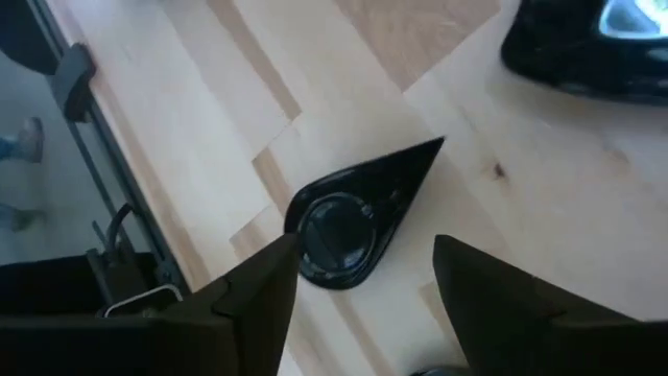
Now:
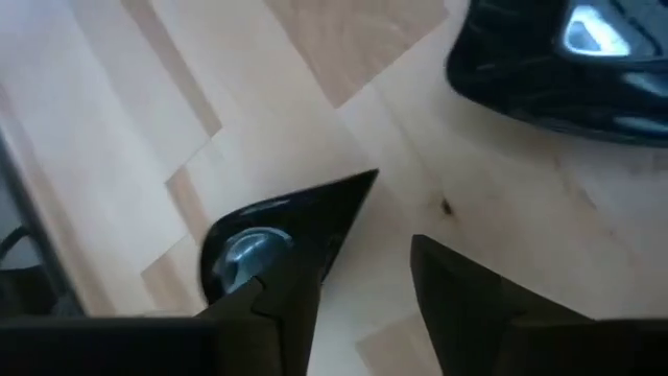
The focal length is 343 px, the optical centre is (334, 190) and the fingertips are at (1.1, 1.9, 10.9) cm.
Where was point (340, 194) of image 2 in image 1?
[409, 161]
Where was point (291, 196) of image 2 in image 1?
[363, 166]
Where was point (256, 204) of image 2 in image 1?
[332, 174]
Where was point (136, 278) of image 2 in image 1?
[225, 243]
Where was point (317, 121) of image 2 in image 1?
[386, 103]
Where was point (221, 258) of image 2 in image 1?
[306, 220]
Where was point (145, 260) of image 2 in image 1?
[233, 228]
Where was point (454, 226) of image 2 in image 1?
[506, 186]
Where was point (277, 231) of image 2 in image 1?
[351, 196]
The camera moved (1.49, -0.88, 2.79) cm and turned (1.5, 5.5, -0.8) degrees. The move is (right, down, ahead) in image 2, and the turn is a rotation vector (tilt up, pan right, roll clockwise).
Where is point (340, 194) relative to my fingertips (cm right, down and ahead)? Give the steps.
Same point in image 1: (409, 161)
Lens distortion: small
Corrected for the turn = (409, 161) rotated by (-1.5, -5.5, 0.8) degrees = (375, 171)
Shift in x = 375 - 340 = 35 px
Pixels from centre = 375 - 334 = 41 px
Depth = (focal length * move right - pixels from centre * move ahead) / shift = (343 * 1.49 - 41 * 2.79) / 35 = (511.07 - 114.39) / 35 = 396.68 / 35 = 11.3 cm
Right of the camera = (x - centre x) * depth / focal length = (340 - 334) * 11.3 / 343 = 0.2 cm
Down from the camera = (y - centre y) * depth / focal length = (194 - 190) * 11.3 / 343 = 0.1 cm
From the fingertips = (right, down, depth) - fingertips = (0.2, 0.1, 11.3) - (1.1, 1.9, 10.9) = (-0.9, -1.8, 0.4) cm
If I closed now, would that point be between the fingertips? maybe
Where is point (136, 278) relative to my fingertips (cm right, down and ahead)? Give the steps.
Same point in image 1: (225, 243)
Lens distortion: small
Corrected for the turn = (225, 243) rotated by (-1.5, -5.5, 0.8) degrees = (186, 253)
Shift in x = 186 - 136 = 50 px
Pixels from centre = 186 - 334 = -148 px
Depth = (focal length * move right - pixels from centre * move ahead) / shift = (343 * 1.49 - (-148) * 2.79) / 50 = (511.07 - (-412.92)) / 50 = 923.99 / 50 = 18.5 cm
Right of the camera = (x - centre x) * depth / focal length = (136 - 334) * 18.5 / 343 = -10.7 cm
Down from the camera = (y - centre y) * depth / focal length = (278 - 190) * 18.5 / 343 = 4.7 cm
From the fingertips = (right, down, depth) - fingertips = (-10.7, 4.7, 18.5) - (1.1, 1.9, 10.9) = (-11.8, 2.8, 7.6) cm
If I closed now, would that point be between the fingertips? no
